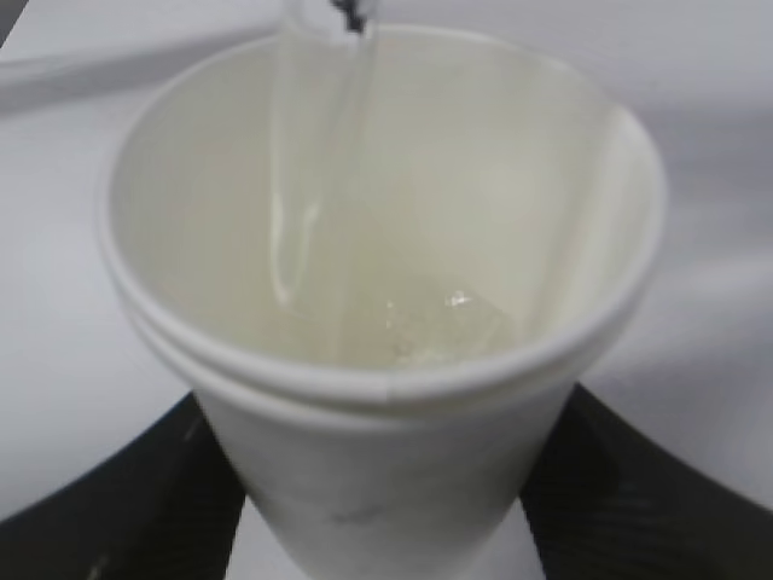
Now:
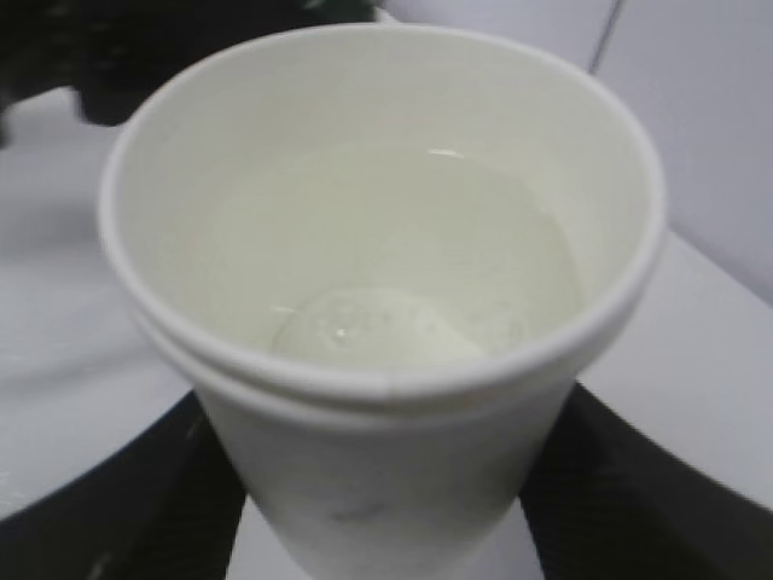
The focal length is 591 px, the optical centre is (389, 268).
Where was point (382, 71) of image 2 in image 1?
out of view
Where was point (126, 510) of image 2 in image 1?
on the gripper
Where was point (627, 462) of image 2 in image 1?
on the gripper
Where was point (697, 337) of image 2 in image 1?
out of view
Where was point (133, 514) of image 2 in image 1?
on the gripper
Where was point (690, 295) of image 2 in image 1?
out of view
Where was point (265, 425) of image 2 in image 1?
on the gripper
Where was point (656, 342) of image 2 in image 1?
out of view
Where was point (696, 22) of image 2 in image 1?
out of view
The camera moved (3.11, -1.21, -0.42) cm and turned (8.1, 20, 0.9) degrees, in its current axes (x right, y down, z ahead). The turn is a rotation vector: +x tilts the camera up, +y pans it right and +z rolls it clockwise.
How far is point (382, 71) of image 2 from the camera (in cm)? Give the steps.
Same point in image 1: out of view, so can't triangulate
Depth by eye ≈ 10.8 cm
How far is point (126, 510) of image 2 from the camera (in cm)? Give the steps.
Same point in image 1: it moves with the camera, so can't triangulate
Depth by eye ≈ 6.9 cm
